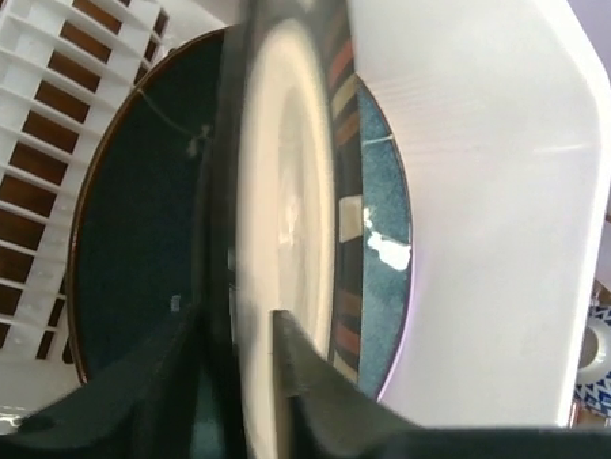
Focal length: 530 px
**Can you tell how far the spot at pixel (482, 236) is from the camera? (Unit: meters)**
0.310 meters

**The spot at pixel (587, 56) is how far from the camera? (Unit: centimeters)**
26.0 centimeters

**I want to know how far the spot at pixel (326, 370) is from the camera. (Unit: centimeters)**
9.8 centimeters

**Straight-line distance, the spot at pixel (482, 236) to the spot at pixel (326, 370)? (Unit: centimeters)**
23.4 centimeters

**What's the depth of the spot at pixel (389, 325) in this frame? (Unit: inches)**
12.2 inches

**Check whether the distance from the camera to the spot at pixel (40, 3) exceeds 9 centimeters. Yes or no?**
Yes

